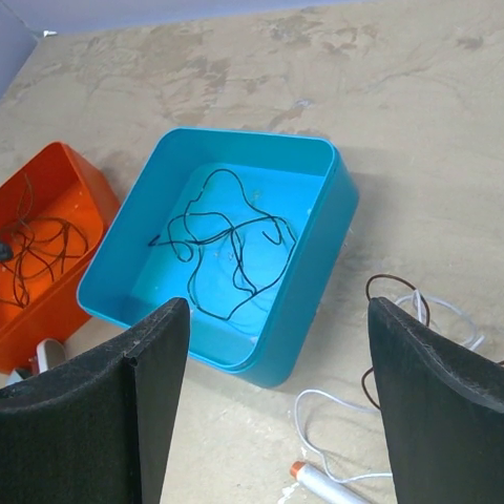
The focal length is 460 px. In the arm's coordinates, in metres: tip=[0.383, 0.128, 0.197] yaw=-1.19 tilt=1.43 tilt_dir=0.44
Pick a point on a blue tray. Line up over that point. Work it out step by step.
Blue tray: pixel (318, 264)
Going straight down, the gripper lands at: (393, 412)
Gap right in the picture ≈ -0.037 m
Gap up in the picture ≈ 0.103 m
Picture right, in the arm's axes = (cos(yaw), sin(yaw)) = (cos(-1.19), sin(-1.19)) = (0.372, -0.928)
Picture up, in the arm's axes = (-sin(yaw), cos(yaw)) = (0.928, 0.372)
Move = gap right × picture right + gap up × picture up = -0.037 × (0.372, -0.928) + 0.103 × (0.928, 0.372) = (0.082, 0.073) m
Goal = tip + move = (0.383, 0.128) + (0.082, 0.073) = (0.465, 0.201) m
Length of the move = √(0.082² + 0.073²) = 0.110 m
Lined up to begin with (within 0.02 m)? 0.110 ≥ 0.02, so no
